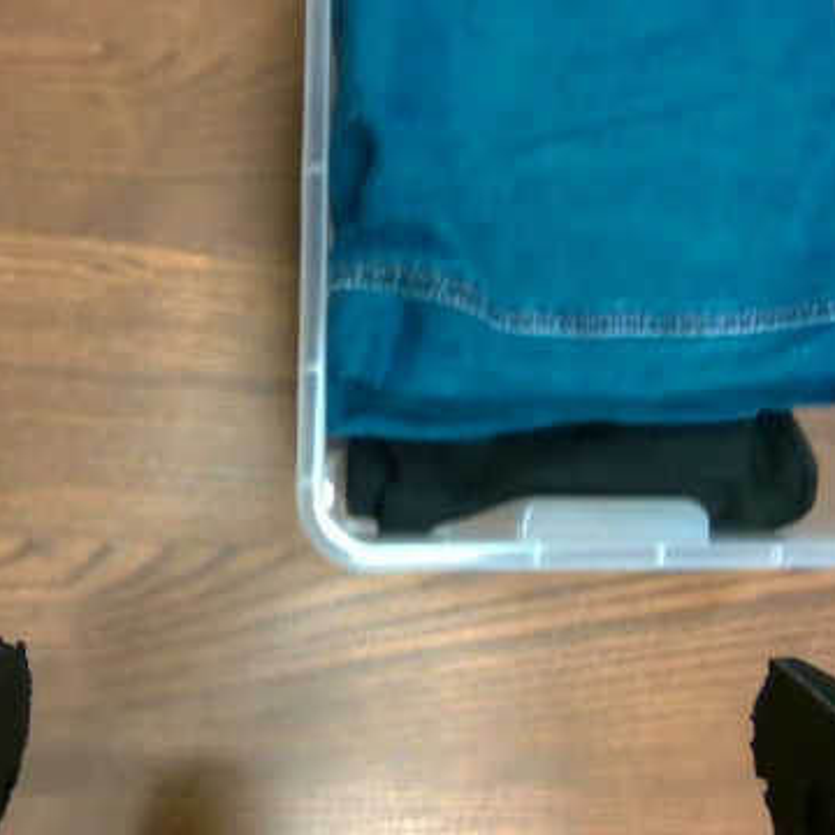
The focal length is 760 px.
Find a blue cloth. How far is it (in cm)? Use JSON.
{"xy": [613, 244], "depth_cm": 32.3}
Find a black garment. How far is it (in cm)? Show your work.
Location: (738, 465)
Endpoints: (348, 474), (815, 471)
Size in the image = √((815 - 348)² + (474 - 471)²) = 467 px
Actual size ≈ 23.4 cm
Depth = focal length · actual size / size in the image = 760 · 23.4 / 467 = 38.1 cm
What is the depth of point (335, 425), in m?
0.321
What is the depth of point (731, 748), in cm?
41.9
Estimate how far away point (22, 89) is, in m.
0.418
